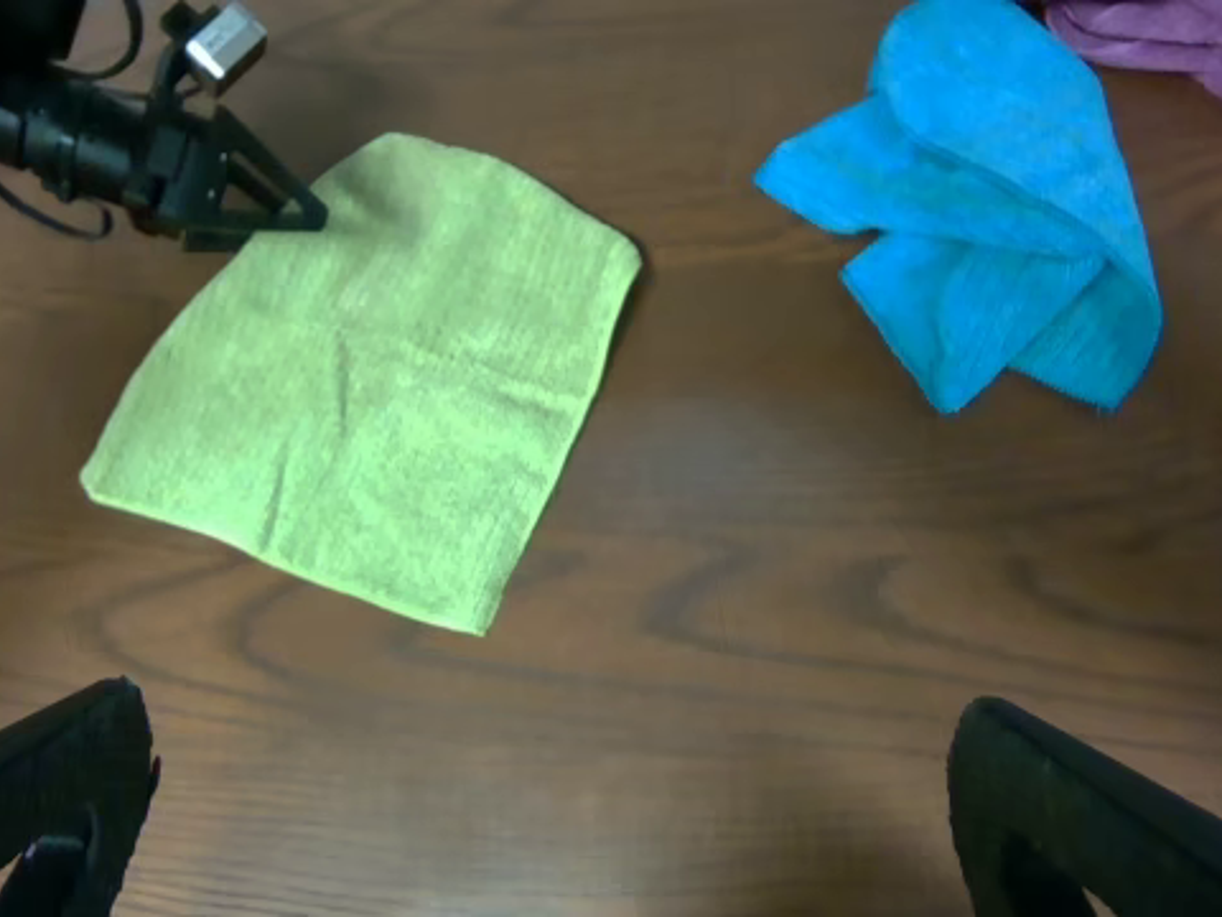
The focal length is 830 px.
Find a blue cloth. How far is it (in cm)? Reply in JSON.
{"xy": [968, 164], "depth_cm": 45.7}
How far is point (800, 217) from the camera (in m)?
0.492
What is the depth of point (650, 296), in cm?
49.1
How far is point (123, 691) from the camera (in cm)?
9.2
